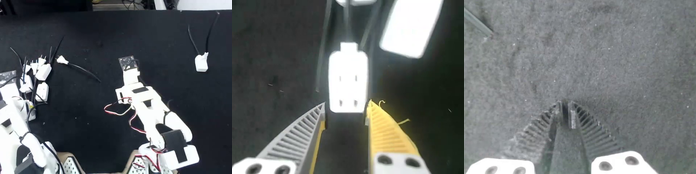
- At what distance from the camera does the surface at (512, 113) appear?
A: 12.5 cm
B: 17.7 cm
- A
- is the camera less than 7 cm away from the surface at (643, 74)
A: Yes
B: No
- B
- Tell me the distance from the viewpoint to the surface at (565, 40).
A: 11.9 cm
B: 53.8 cm
C: 25.3 cm
- A
- Could you work out the distance between the surface at (530, 98) and the surface at (586, 28)?
A: 11.6 cm
B: 6.4 cm
- B
- distance camera the surface at (682, 58)
A: 35.1 cm
B: 24.4 cm
C: 16.9 cm
D: 11.7 cm
- D
- Could you tell me how far apart the surface at (512, 113) and the surface at (565, 40) really are?
A: 3.9 cm
B: 6.5 cm
- B
- Estimate depth: the surface at (530, 98).
A: 25.2 cm
B: 12.4 cm
- B
- If I'm looking through this camera, how far away is the surface at (586, 28)?
A: 6.6 cm
B: 11.8 cm
C: 21.0 cm
- B
